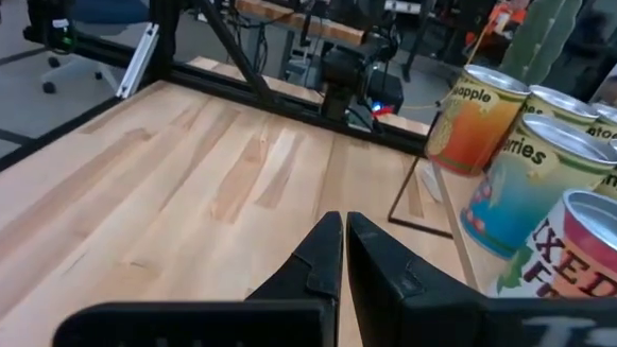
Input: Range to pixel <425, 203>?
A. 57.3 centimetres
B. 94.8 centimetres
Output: A.
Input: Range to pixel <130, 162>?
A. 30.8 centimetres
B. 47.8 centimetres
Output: B.
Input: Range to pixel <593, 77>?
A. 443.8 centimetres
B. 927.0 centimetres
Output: A.
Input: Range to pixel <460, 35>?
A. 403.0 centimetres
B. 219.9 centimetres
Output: A.
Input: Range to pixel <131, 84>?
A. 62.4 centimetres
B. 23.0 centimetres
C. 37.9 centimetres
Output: A.
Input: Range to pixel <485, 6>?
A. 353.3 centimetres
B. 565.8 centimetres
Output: A.
